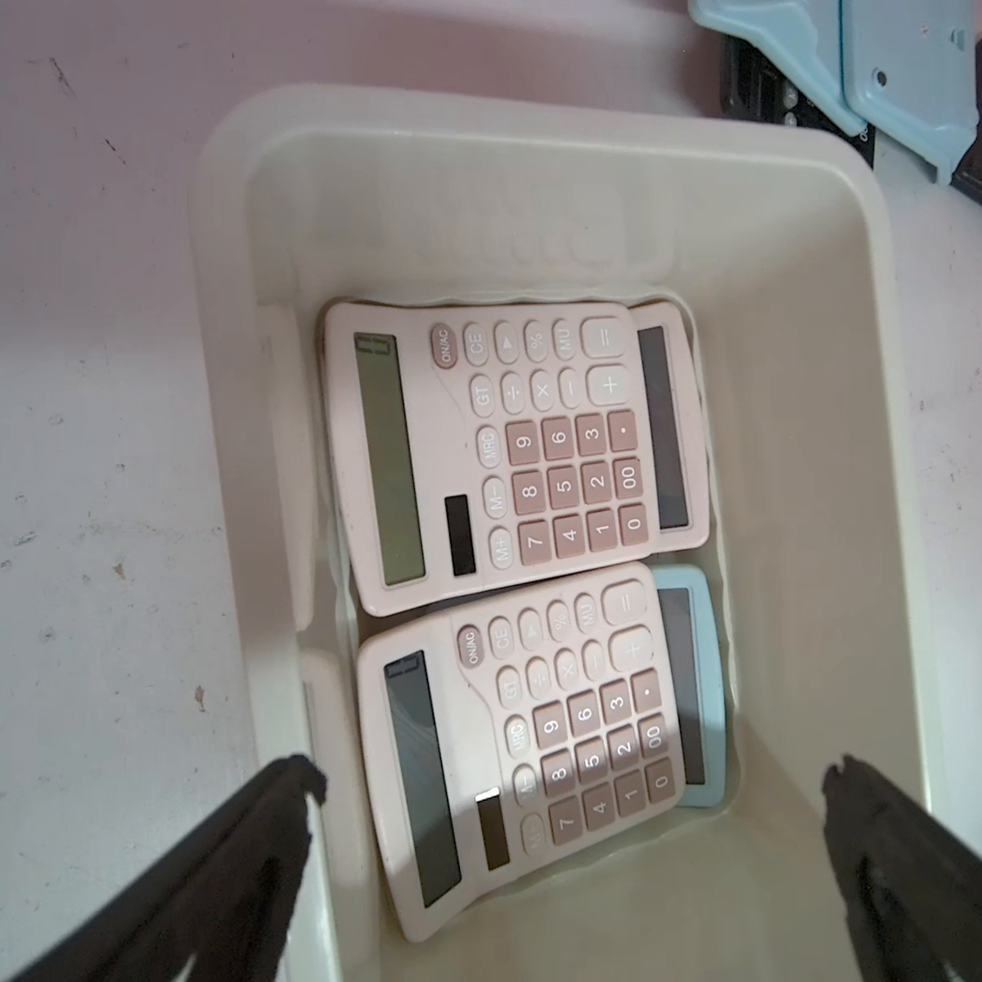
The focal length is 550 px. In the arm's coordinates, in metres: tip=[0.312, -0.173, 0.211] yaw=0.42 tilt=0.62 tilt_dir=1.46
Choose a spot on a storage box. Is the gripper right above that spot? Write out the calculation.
Storage box: at (837, 427)
Going straight down, the gripper lands at: (447, 627)
Gap right in the picture ≈ 0.133 m
Gap up in the picture ≈ 0.075 m
Picture right, in the arm's axes = (cos(yaw), sin(yaw)) = (cos(0.42), sin(0.42)) = (0.913, 0.408)
Picture up, in the arm's axes = (-sin(yaw), cos(yaw)) = (-0.408, 0.913)
Move = gap right · picture right + gap up · picture up = 0.133 · (0.913, 0.408) + 0.075 · (-0.408, 0.913) = (0.091, 0.123) m
Goal = tip + move = (0.312, -0.173) + (0.091, 0.123) = (0.403, -0.050) m
Length of the move = √(0.091² + 0.123²) = 0.153 m
Lined up (within 0.02 m)? 0.153 ≥ 0.02, so no
